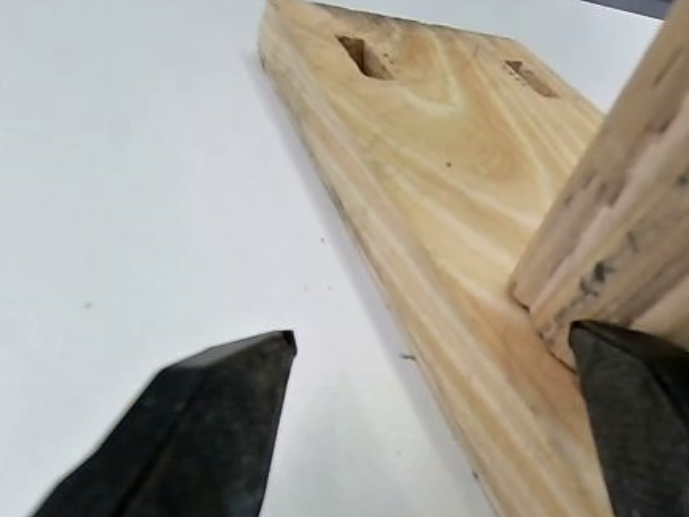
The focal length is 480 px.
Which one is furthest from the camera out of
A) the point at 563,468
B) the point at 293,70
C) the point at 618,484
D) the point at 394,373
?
the point at 293,70

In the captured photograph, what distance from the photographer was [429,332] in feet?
0.444

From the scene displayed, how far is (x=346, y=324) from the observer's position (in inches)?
5.89

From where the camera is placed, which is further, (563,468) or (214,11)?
(214,11)

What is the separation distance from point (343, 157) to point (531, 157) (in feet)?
0.252

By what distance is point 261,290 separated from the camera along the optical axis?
0.153 metres

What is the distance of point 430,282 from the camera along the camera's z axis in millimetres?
135

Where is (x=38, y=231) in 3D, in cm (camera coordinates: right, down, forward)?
(-8.7, -0.7, 15.2)

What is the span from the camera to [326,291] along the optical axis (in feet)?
0.521

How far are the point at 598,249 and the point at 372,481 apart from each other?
7.6cm

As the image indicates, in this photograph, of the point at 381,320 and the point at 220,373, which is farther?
the point at 381,320

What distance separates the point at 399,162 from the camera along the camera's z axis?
168 mm

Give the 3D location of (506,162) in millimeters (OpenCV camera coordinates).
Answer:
(62, -37, 183)

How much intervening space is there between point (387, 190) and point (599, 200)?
6.9cm

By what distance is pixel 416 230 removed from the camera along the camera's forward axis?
0.143 m

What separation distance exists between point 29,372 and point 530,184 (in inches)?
6.41

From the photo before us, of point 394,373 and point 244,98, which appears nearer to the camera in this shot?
point 394,373

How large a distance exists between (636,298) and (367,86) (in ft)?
0.468

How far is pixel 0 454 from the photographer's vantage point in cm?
10.4

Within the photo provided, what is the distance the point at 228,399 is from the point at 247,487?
0.017m

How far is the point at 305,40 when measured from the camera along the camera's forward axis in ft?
0.727

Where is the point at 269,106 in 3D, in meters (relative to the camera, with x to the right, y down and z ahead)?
(-0.033, -0.069, 0.240)

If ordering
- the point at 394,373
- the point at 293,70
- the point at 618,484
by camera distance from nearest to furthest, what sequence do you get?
the point at 618,484 → the point at 394,373 → the point at 293,70
